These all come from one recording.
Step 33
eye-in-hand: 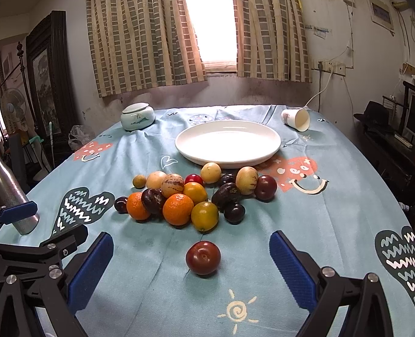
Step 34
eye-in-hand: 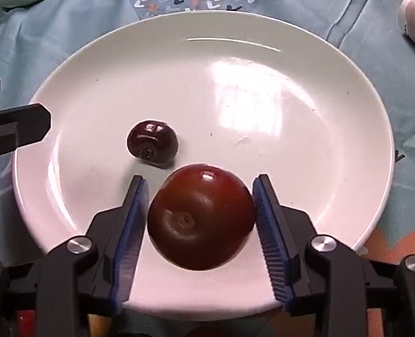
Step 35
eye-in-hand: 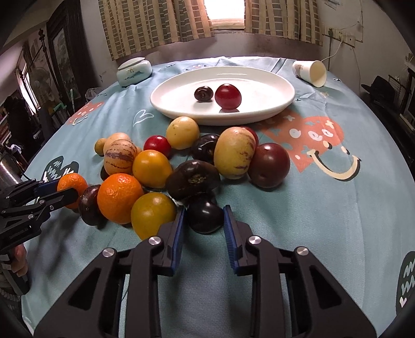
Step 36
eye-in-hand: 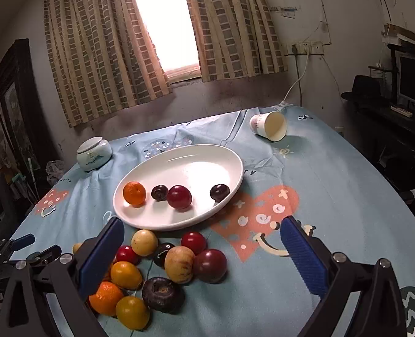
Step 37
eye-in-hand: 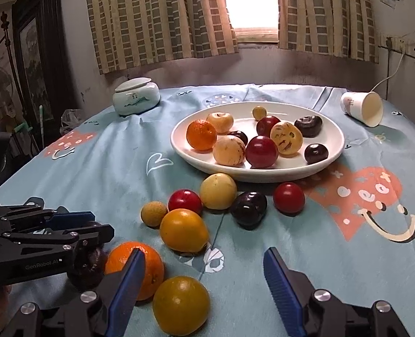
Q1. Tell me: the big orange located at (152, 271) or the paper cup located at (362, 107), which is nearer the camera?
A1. big orange

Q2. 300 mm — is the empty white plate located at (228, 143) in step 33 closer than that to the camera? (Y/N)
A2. N.

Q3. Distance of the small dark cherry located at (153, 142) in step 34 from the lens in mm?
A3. 195

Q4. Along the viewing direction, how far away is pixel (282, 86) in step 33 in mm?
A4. 1081

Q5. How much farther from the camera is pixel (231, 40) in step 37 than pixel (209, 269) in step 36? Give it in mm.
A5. 785

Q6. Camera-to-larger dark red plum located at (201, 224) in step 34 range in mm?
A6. 101

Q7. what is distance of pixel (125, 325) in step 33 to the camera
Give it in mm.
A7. 131

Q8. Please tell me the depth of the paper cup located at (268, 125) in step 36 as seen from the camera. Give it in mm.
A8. 416

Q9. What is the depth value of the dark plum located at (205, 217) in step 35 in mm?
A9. 113

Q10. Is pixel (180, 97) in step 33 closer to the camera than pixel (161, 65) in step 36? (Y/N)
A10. N.

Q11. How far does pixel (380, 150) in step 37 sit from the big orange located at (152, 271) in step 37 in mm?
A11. 358

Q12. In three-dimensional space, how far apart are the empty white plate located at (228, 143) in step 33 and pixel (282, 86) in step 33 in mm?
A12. 899

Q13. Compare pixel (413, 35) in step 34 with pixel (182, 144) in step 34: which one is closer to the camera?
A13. pixel (182, 144) in step 34

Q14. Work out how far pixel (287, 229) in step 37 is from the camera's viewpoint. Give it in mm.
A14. 191

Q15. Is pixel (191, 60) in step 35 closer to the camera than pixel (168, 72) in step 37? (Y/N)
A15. Y.

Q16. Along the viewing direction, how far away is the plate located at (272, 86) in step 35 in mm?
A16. 266

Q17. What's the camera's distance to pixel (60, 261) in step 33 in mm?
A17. 77

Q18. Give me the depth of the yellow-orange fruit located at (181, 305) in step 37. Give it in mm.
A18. 116

